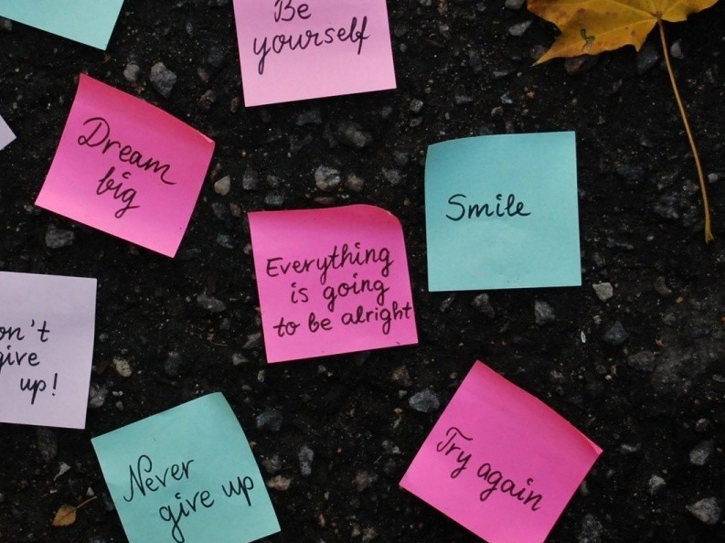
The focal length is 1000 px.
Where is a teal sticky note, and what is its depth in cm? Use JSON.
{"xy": [186, 484], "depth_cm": 51.5}
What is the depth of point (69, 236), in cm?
51.7
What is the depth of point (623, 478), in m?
0.507
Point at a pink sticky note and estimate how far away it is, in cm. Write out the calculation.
Location: (501, 463)
Edges: (447, 407), (556, 521)
Size in the image = √((556 - 447)² + (521 - 407)²) = 158 px
Actual size ≈ 8.0 cm
Depth = focal length · actual size / size in the image = 1000 · 8.0 / 158 = 50.6 cm
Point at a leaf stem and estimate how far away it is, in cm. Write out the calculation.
Location: (689, 130)
Edges: (659, 21), (714, 239)
Size in the image = √((714 - 659)² + (239 - 21)²) = 225 px
Actual size ≈ 11.1 cm
Depth = focal length · actual size / size in the image = 1000 · 11.1 / 225 = 49.3 cm
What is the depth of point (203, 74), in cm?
51.1
